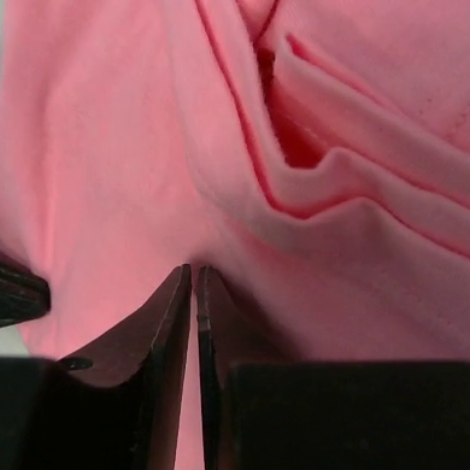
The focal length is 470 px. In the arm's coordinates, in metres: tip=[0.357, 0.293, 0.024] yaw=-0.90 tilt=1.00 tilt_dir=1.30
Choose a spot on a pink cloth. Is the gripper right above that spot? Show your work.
Pink cloth: at (374, 183)
Where the gripper would land: (198, 278)
Offset right in the picture ~ 0.056 m
Offset up in the picture ~ 0.032 m
Picture right, in the arm's axes = (cos(yaw), sin(yaw)) = (cos(-0.90), sin(-0.90)) = (0.622, -0.783)
Picture up, in the arm's axes = (-sin(yaw), cos(yaw)) = (0.783, 0.622)
Move = offset right * picture right + offset up * picture up = 0.056 * (0.622, -0.783) + 0.032 * (0.783, 0.622) = (0.060, -0.024) m
Target = tip + move = (0.357, 0.293) + (0.060, -0.024) = (0.417, 0.269) m
Distance to move = sqrt(0.060**2 + (-0.024)**2) = 0.065 m
Lined up (within 0.02 m)? 0.065 >= 0.02, so no
